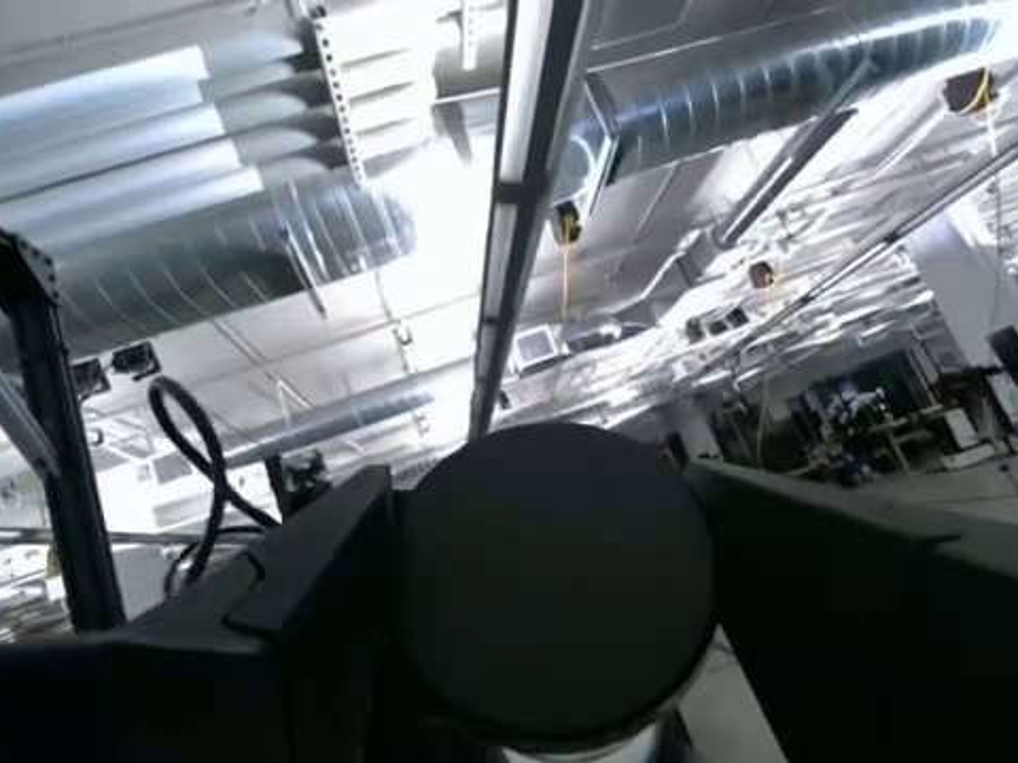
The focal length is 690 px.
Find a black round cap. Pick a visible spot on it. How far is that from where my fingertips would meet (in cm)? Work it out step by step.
Where the fingertips would meet: pixel (549, 493), depth ≈ 10.9 cm
Black round cap: pixel (554, 549), depth ≈ 9.3 cm
Forward = object depth − fingertip depth = 9.3 − 10.9 = -1.6 cm
Right of the fingertips ≈ -0.1 cm
Down from the fingertips ≈ 0.5 cm
Straight-line distance = √(forward² + right² + down²) = √((-1.6)² + (-0.1)² + 0.5²) = 1.7 cm
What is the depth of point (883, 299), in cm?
573.1
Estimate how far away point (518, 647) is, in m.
0.087
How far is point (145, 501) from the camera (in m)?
5.267
